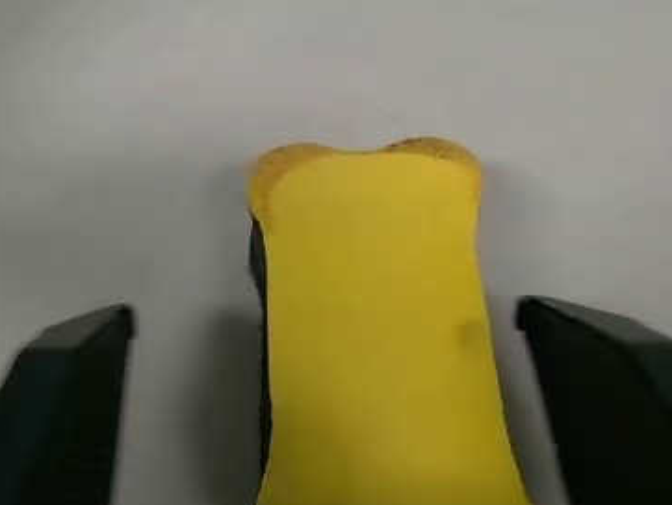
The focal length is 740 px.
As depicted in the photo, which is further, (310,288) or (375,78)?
(375,78)

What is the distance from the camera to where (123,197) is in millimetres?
133

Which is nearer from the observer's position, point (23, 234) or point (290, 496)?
point (290, 496)

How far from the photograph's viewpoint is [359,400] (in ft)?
0.33

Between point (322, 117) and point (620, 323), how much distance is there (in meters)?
0.07

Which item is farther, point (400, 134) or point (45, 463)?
point (400, 134)

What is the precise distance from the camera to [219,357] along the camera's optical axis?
0.12 m

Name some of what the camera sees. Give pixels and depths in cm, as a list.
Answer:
- yellow eraser (385, 379): 10.3 cm

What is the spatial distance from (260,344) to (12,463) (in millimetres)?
64

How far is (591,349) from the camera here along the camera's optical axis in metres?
0.09

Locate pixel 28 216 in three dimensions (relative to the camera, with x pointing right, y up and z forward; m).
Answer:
(-0.057, 0.007, 0.131)

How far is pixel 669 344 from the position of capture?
0.282ft

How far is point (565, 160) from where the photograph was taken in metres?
0.14

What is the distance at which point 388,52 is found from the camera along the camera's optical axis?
0.15 m

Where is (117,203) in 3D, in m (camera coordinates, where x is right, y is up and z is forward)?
(-0.040, 0.009, 0.132)

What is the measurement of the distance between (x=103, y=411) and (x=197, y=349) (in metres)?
0.04

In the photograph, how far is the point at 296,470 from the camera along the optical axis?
9.7 centimetres

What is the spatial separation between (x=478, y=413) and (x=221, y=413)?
4.1 cm
